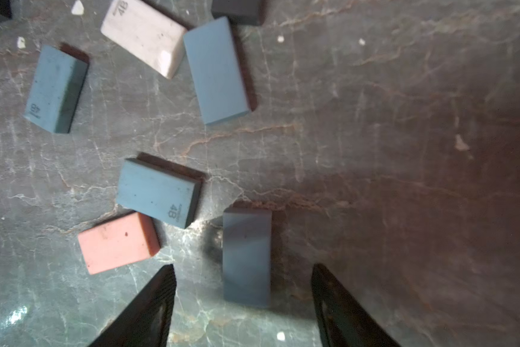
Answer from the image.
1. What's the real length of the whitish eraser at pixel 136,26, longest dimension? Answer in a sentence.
The longest measurement of the whitish eraser at pixel 136,26 is around 4.7 cm.
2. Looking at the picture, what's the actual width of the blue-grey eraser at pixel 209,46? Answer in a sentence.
Side to side, the width of the blue-grey eraser at pixel 209,46 is about 2.5 cm.
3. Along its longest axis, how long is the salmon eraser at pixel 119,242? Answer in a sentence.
In real life, the salmon eraser at pixel 119,242 is about 4.6 cm long.
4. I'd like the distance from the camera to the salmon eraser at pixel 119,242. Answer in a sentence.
In this image, the depth of the salmon eraser at pixel 119,242 is roughly 11.6 cm.
